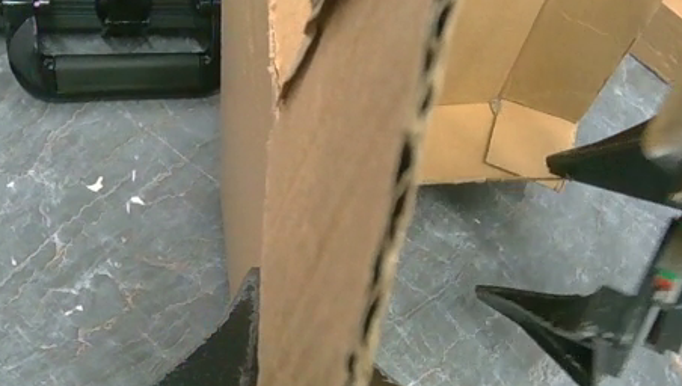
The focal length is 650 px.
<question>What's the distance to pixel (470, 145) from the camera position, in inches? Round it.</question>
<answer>Roughly 17 in.</answer>
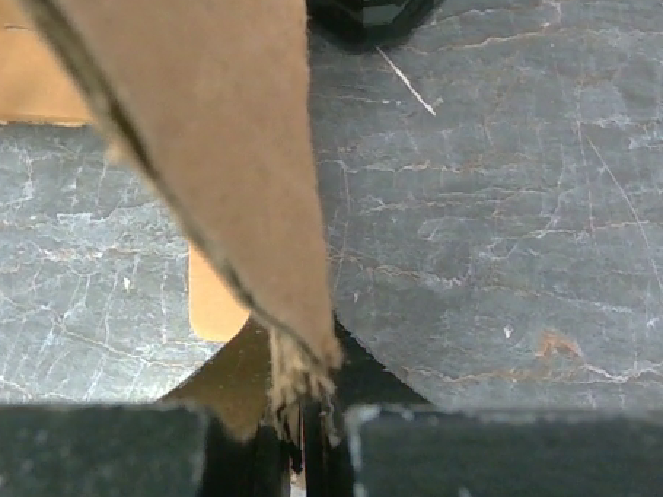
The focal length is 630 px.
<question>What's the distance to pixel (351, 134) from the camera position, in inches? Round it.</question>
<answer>Roughly 13 in.</answer>
